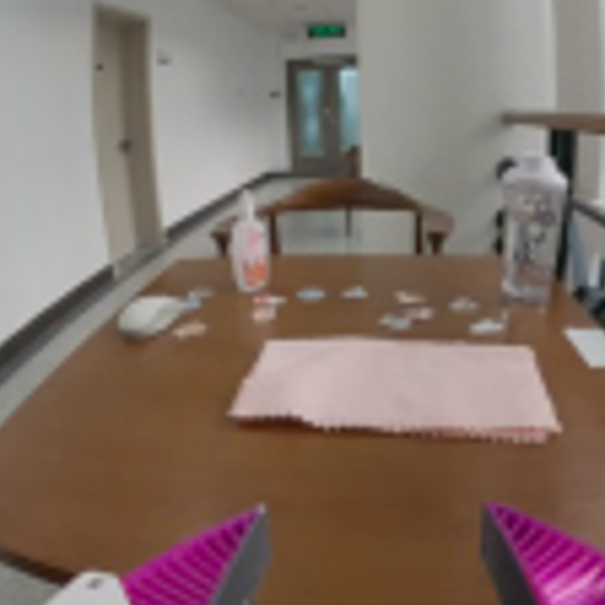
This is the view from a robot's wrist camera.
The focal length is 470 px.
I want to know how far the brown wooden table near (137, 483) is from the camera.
around 35.1 centimeters
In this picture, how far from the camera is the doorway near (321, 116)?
around 729.7 centimeters
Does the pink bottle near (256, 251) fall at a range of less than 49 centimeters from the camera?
nope
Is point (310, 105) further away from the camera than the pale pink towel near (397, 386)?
yep
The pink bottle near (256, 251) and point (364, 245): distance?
around 149.8 centimeters
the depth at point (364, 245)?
around 216.1 centimeters
